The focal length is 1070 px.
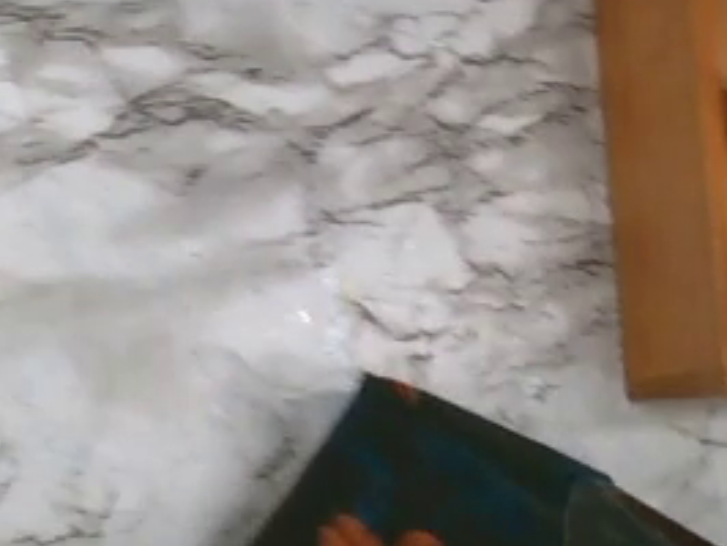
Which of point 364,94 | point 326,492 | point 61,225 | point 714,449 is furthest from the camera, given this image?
point 714,449

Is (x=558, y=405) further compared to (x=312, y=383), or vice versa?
(x=558, y=405)

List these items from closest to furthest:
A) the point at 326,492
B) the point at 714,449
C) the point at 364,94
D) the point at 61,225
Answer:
the point at 326,492 → the point at 61,225 → the point at 364,94 → the point at 714,449

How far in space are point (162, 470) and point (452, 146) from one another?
0.435ft

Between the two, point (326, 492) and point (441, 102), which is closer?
point (326, 492)

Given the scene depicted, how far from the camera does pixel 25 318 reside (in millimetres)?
282

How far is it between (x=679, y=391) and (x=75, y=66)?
19.6 centimetres

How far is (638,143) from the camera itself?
338mm

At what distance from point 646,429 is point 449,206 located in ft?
0.313

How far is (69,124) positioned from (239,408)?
0.091 metres

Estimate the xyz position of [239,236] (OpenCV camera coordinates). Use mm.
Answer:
(-36, -10, 307)

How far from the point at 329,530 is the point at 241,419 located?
52 millimetres

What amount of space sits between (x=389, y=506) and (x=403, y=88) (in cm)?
13.6

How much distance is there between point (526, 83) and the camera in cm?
34.9

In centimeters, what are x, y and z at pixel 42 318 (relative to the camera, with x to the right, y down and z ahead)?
(-8.6, 1.2, 28.3)

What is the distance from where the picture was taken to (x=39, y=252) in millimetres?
286

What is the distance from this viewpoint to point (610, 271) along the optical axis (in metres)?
0.348

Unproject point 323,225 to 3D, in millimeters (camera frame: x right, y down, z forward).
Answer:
(-12, -14, 316)

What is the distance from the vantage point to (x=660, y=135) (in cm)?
32.8

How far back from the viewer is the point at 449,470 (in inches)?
10.19

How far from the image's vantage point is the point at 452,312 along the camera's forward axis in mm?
326

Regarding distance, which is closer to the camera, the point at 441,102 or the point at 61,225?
the point at 61,225

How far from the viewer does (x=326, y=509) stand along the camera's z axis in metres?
0.261
